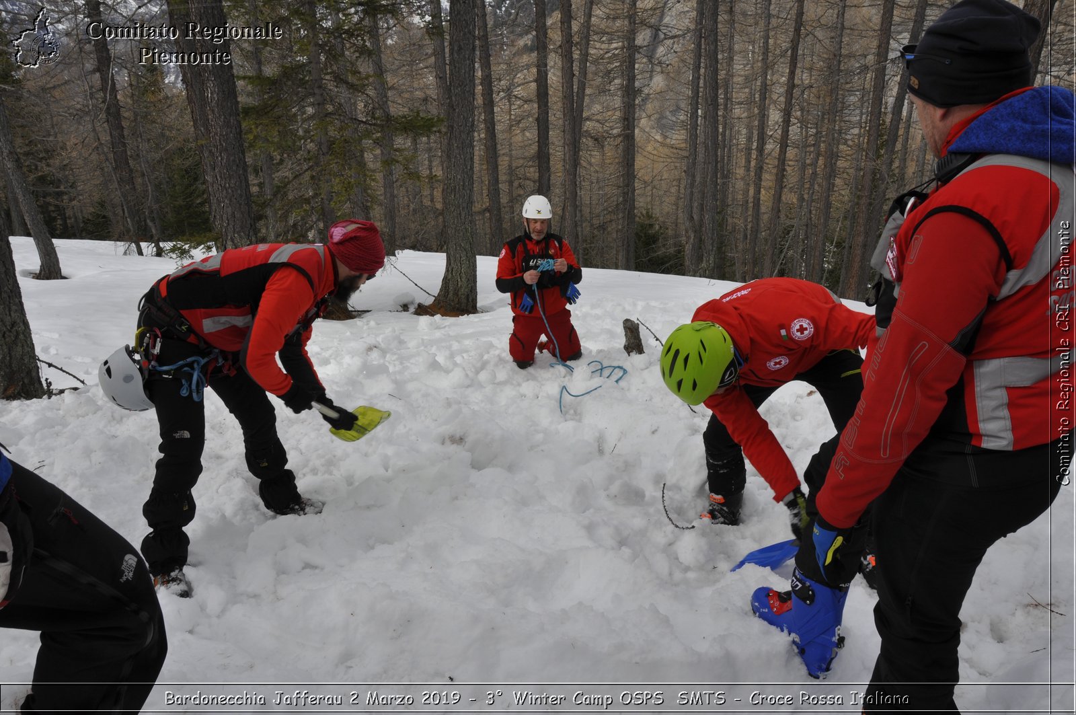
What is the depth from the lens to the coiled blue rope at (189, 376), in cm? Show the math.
Opposite edges: (148, 367), (221, 355)
True size across the view: about 38.0 cm
Apparent size = sqrt((221 - 148)^2 + (367 - 355)^2) = 74 px
Focal length: about 570 px
Depth = focal length * true size / apparent size = 570 * 38.0 / 74 = 292.7 cm
